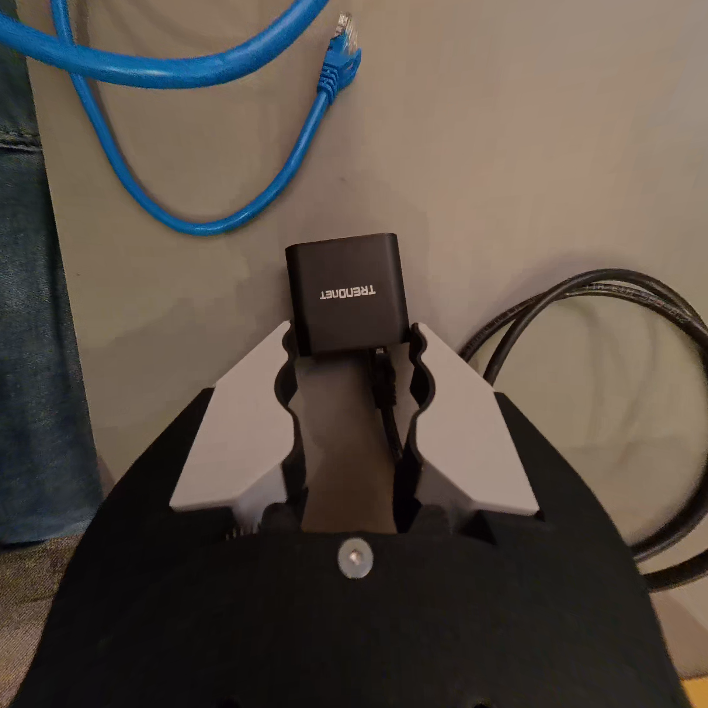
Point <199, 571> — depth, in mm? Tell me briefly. The estimated depth of point <199, 571> from the camera is 48 millimeters.
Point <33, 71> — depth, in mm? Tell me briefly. The estimated depth of point <33, 71> from the camera is 153 millimeters.
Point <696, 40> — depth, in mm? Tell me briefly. The estimated depth of point <696, 40> from the camera is 161 millimeters.
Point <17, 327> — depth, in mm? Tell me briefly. The estimated depth of point <17, 327> from the camera is 165 millimeters.
